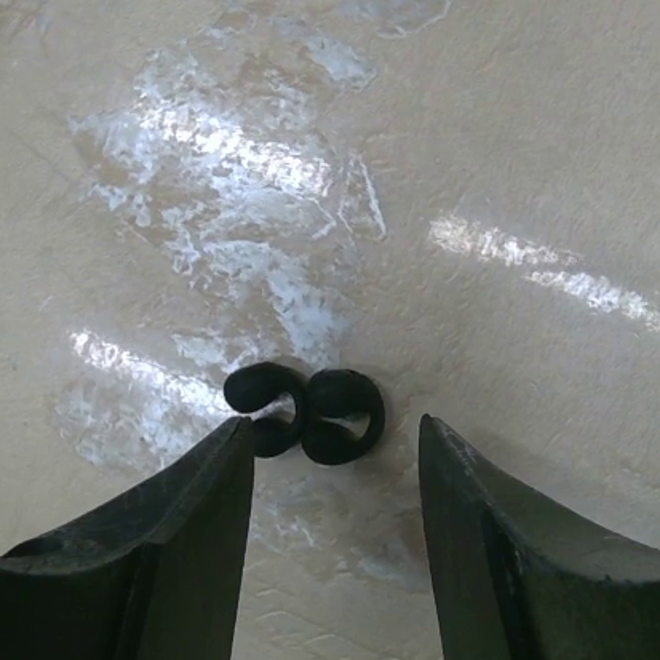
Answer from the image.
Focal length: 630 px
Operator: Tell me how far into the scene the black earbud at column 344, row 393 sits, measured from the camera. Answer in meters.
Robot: 0.173
